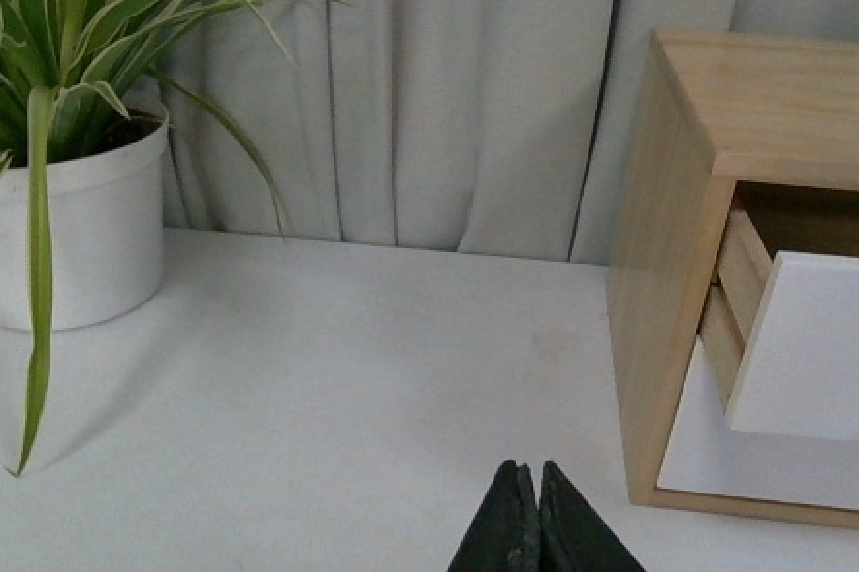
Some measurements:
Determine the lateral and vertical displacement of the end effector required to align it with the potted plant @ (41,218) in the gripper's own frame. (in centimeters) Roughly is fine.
24 centimeters left, 9 centimeters down
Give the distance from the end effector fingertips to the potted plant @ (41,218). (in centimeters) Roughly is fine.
42 centimeters
